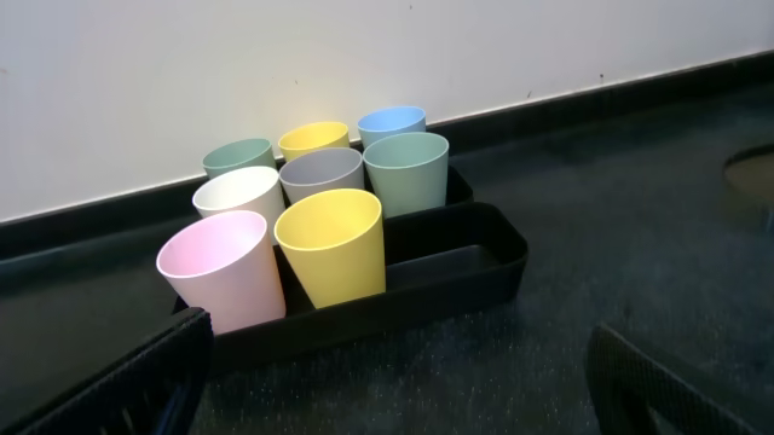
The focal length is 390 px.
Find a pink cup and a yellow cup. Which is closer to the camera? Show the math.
Pink cup: pixel (211, 276), depth ≈ 24.1 cm
Yellow cup: pixel (329, 235), depth ≈ 30.3 cm
Comparison: 24.1 < 30.3
Closer: pink cup
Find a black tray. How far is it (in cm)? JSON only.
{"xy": [455, 247], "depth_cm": 35.0}
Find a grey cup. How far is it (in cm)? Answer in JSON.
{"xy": [327, 169], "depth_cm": 38.1}
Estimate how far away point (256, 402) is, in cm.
25.9
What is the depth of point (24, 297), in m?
0.409
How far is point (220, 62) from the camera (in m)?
0.424
